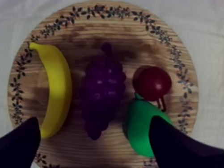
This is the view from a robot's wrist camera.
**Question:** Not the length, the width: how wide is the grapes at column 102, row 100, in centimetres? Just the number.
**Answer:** 5.2

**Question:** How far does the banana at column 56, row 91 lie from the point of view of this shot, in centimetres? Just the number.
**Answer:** 22.6

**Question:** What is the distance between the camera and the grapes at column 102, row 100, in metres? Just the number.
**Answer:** 0.204

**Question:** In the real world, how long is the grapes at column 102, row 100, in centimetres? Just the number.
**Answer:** 13.4

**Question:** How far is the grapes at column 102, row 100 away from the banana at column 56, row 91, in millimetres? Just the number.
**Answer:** 65

